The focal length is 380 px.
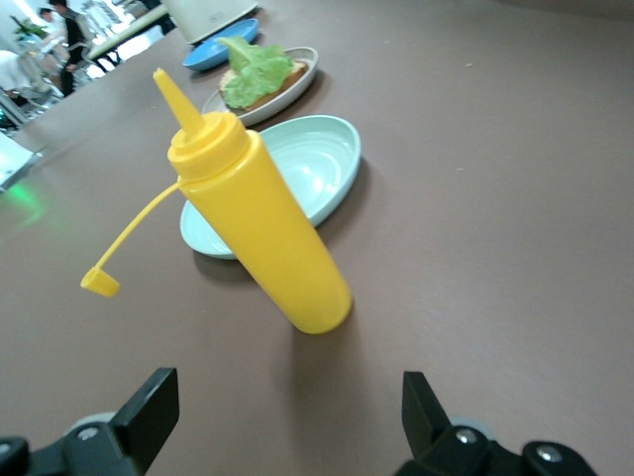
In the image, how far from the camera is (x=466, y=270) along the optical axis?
248 millimetres

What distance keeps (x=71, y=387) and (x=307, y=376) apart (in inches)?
9.04

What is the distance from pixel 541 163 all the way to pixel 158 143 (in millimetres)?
599

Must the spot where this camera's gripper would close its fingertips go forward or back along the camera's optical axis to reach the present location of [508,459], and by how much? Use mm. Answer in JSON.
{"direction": "back", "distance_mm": 63}

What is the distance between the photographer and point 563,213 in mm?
246

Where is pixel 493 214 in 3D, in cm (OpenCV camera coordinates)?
(12.3, -1.8, 26.9)

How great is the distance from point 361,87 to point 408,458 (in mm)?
425

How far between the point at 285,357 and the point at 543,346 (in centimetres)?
15.5

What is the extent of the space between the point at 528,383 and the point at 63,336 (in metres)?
0.418

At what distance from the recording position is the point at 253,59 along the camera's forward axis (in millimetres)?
570

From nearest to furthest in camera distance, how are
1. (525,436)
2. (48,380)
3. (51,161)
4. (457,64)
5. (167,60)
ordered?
1. (525,436)
2. (48,380)
3. (457,64)
4. (51,161)
5. (167,60)

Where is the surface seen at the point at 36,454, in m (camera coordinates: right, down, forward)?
(-0.078, 0.059, 0.104)

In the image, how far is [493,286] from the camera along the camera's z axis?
0.233 meters

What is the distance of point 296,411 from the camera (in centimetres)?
23.1

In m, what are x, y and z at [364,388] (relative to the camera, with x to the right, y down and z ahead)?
(0.026, 0.087, 0.223)

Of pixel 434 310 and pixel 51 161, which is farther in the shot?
pixel 51 161

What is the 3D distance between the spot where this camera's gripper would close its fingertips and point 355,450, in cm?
7.1

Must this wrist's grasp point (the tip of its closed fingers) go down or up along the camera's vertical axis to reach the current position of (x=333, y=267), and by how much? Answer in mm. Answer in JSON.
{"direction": "up", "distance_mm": 43}

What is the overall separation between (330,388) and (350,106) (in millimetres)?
345

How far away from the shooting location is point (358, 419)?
0.695 feet

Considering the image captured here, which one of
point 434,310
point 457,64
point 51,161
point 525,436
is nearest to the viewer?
point 525,436

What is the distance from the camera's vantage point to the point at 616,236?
0.727ft

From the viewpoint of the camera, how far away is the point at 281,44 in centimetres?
76.0

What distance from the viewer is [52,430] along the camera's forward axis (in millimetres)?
305

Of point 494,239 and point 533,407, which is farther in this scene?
point 494,239

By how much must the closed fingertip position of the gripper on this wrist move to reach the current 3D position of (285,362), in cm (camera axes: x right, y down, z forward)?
(-1.2, 2.3, 9.4)

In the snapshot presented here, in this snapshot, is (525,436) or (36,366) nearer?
(525,436)
